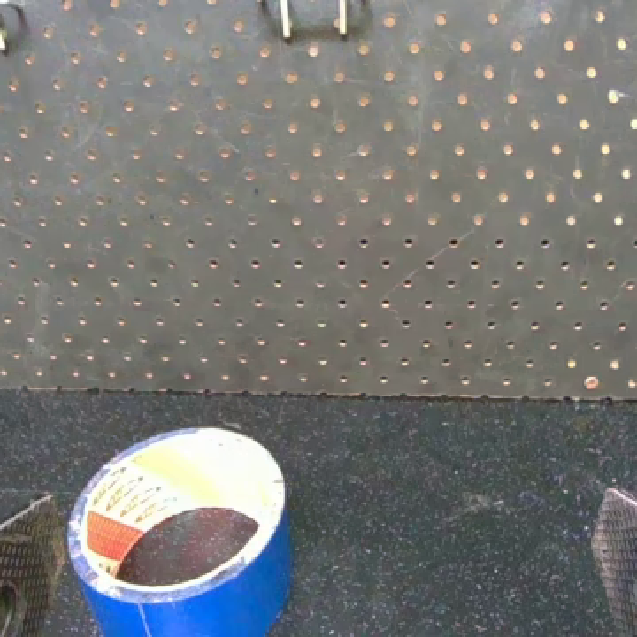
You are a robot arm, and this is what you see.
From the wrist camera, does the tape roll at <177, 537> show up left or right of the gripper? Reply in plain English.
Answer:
Compared with the jaws, the tape roll at <177, 537> is off to the left.
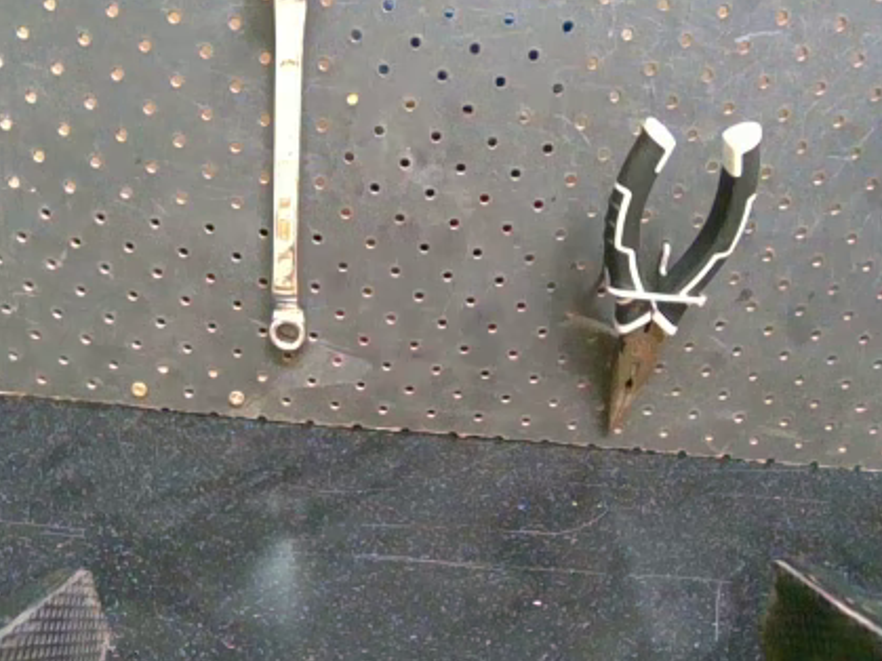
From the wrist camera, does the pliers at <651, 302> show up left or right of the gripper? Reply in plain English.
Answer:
Compared with the jaws, the pliers at <651, 302> is off to the right.
